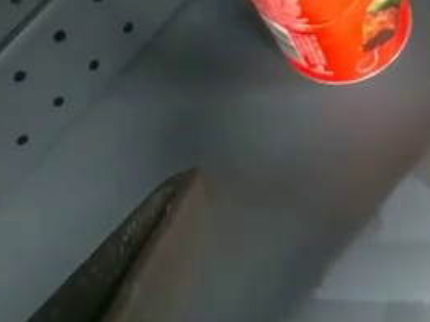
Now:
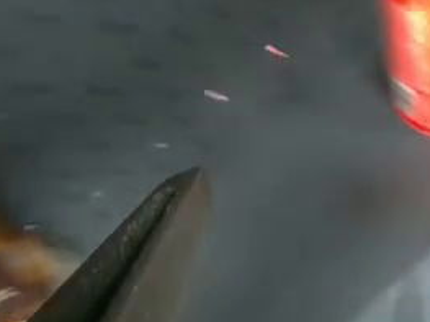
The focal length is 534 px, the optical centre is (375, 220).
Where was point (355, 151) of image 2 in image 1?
[234, 120]
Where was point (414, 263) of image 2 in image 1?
[328, 265]
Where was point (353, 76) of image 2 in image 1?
[220, 13]
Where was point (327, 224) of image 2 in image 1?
[210, 227]
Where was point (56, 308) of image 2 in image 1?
on the gripper
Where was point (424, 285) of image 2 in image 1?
[344, 292]
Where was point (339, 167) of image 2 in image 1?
[216, 146]
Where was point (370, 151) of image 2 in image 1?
[254, 117]
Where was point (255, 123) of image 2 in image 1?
[96, 101]
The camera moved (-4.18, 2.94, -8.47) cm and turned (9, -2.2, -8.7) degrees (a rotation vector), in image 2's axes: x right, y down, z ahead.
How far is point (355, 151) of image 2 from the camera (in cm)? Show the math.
In image 1: (234, 120)
Lens distortion: small
With the camera's turn undone = (234, 120) rotated by (-9, 2.2, 8.7) degrees = (268, 187)
Disparity in x = 268 - 355 = -87 px
Pixels from centre = 268 - 375 = -107 px
Depth = (focal length × move right - pixels from centre × move ahead) / disparity = (534 × (-4.18) - (-107) × (-8.47)) / (-87) = (-2232.12 - 906.29) / (-87) = -3138.41 / (-87) = 36.1 cm
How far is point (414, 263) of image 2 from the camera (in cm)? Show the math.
In image 1: (328, 265)
Lens distortion: small
With the camera's turn undone = (328, 265) rotated by (-9, 2.2, 8.7) degrees = (335, 344)
Disparity in y = 344 - 263 = 81 px
Pixels from centre = 344 - 220 = 124 px
Depth = (focal length × move down - pixels from centre × move ahead) / disparity = (534 × 2.94 - 124 × (-8.47)) / 81 = (1569.96 - (-1050.28)) / 81 = 2620.24 / 81 = 32.3 cm
